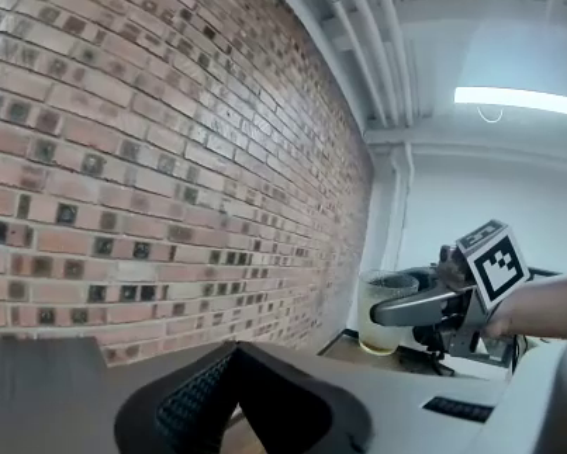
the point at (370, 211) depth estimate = 295.9 centimetres.
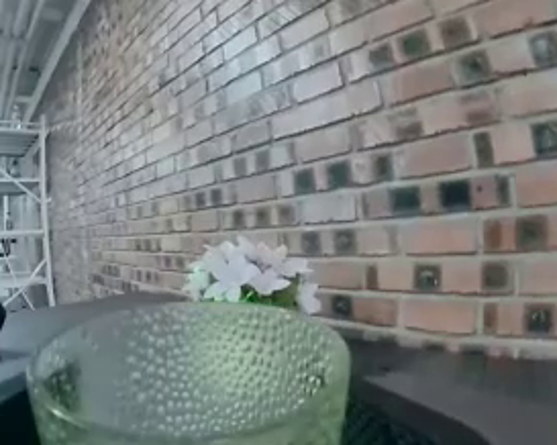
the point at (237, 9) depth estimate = 68.4 centimetres.
